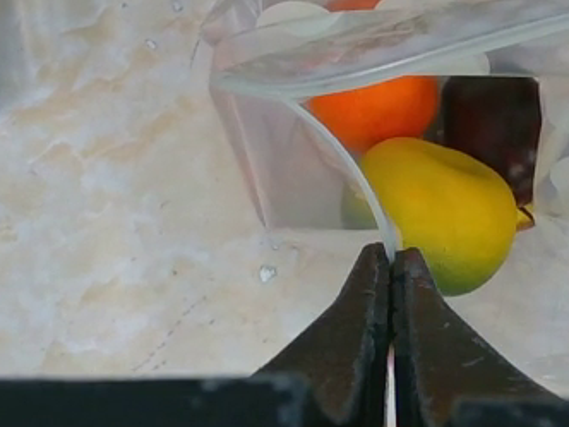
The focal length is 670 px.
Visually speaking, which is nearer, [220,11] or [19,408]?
[19,408]

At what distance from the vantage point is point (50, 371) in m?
0.336

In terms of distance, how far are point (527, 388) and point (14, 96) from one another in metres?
0.310

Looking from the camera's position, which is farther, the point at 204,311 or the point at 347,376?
the point at 204,311

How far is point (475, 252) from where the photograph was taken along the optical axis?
0.837ft

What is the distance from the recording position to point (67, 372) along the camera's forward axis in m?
0.337

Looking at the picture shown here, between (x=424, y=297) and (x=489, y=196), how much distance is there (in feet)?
0.515

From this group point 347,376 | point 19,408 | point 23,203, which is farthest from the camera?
point 23,203

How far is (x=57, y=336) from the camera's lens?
13.26 inches

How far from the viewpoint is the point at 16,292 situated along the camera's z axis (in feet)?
1.099

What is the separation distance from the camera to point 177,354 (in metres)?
0.345

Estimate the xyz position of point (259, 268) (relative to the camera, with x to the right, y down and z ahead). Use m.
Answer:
(-0.012, 0.028, 0.351)

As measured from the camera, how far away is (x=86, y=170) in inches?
13.39

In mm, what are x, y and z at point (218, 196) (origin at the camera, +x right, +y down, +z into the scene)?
(-32, -9, 349)

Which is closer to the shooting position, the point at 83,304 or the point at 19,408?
the point at 19,408

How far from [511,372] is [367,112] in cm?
21.1

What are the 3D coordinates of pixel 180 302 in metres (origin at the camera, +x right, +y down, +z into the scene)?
(-0.050, 0.044, 0.345)

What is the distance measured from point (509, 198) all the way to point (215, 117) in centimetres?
16.1

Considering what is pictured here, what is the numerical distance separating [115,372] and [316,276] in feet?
0.350

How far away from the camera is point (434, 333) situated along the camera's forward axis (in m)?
0.094

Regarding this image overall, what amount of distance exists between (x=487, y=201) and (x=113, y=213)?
0.600ft

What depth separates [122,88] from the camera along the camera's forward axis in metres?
0.343

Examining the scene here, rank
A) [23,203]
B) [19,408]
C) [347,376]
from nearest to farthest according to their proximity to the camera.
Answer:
[19,408]
[347,376]
[23,203]
